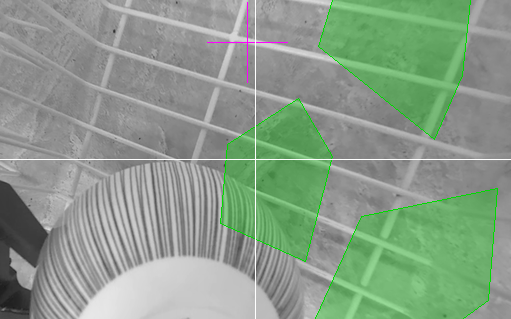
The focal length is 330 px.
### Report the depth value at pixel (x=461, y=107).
Roughly 0.207 meters from the viewpoint.

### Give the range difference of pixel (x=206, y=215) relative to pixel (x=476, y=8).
Just about -0.110 meters.

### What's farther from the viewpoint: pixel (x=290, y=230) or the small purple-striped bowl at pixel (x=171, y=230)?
Pixel (x=290, y=230) is more distant.

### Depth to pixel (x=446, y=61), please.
0.211 meters or so.

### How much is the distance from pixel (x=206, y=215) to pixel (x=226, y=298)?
~0.025 meters

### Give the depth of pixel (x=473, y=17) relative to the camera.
Maybe 0.212 meters.

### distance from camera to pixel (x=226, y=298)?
I'd say 0.090 meters.

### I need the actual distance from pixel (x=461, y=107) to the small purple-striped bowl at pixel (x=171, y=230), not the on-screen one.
Approximately 0.178 meters.

